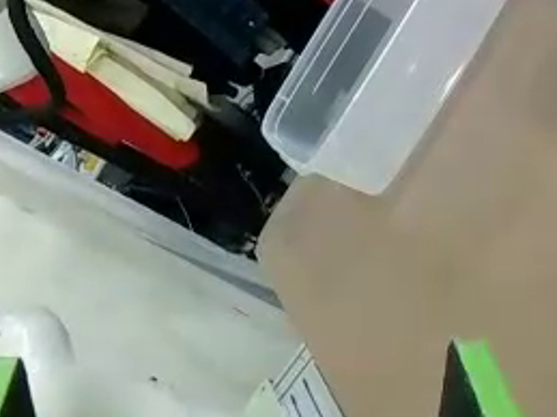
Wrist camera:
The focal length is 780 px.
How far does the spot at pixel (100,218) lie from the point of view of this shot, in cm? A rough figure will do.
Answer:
210 centimetres
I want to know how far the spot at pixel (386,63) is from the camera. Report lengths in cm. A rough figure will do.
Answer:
76 centimetres
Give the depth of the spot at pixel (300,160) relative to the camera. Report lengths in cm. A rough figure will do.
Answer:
83 centimetres
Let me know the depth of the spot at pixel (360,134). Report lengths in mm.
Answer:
779 millimetres
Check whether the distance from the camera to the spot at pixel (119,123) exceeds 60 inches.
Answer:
Yes
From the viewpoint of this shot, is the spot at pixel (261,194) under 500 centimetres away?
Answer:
Yes
